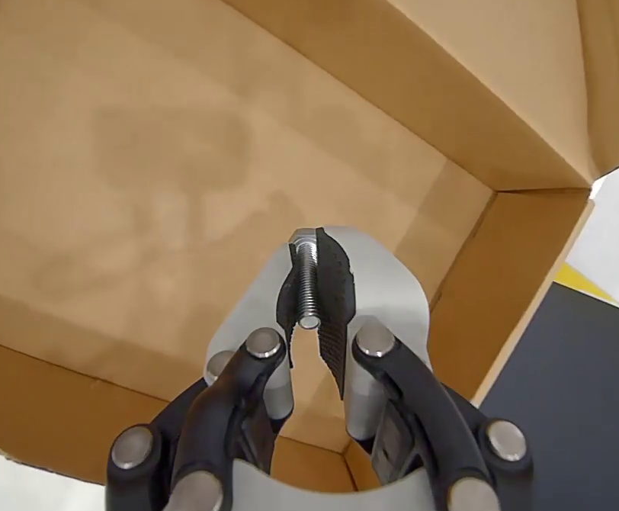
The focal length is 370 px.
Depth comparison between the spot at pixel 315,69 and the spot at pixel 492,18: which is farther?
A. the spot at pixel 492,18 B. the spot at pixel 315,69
B. the spot at pixel 315,69
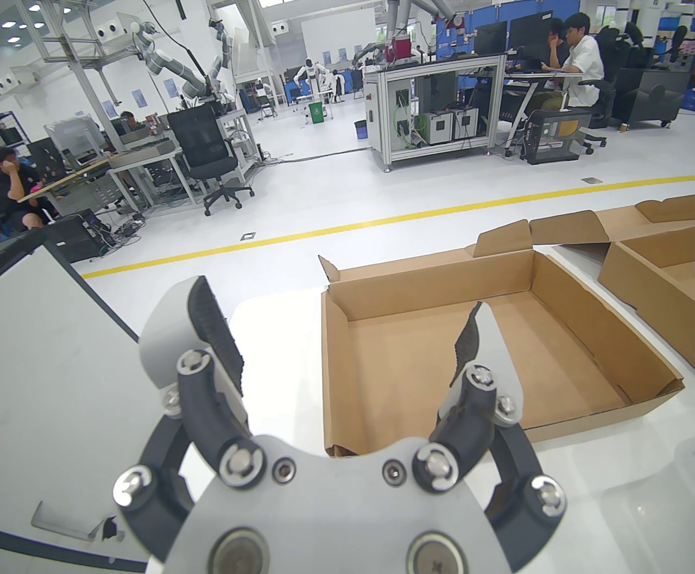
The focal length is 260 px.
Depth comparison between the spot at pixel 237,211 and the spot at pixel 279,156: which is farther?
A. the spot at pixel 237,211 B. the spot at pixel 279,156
B. the spot at pixel 279,156
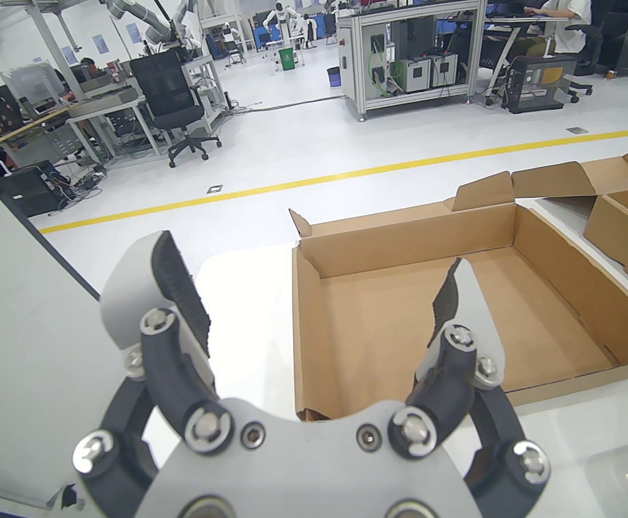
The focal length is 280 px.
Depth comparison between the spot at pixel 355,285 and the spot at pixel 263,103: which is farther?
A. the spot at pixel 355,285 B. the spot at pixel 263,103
B. the spot at pixel 263,103
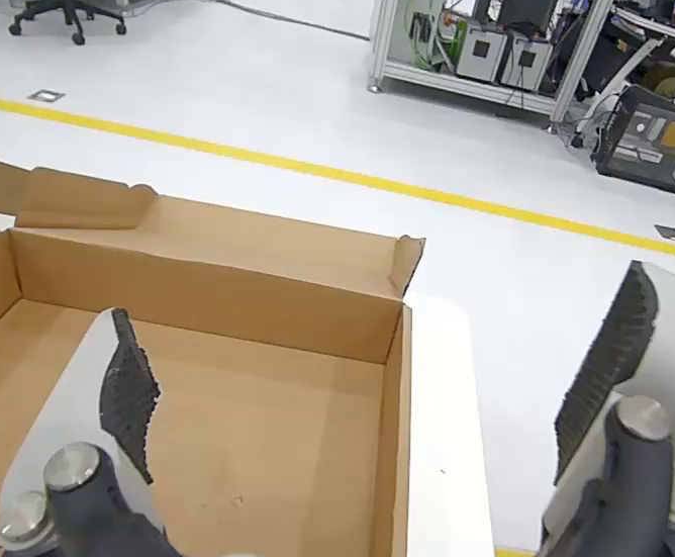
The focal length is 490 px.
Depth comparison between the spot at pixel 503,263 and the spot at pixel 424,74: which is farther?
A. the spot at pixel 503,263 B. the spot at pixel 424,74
B. the spot at pixel 424,74
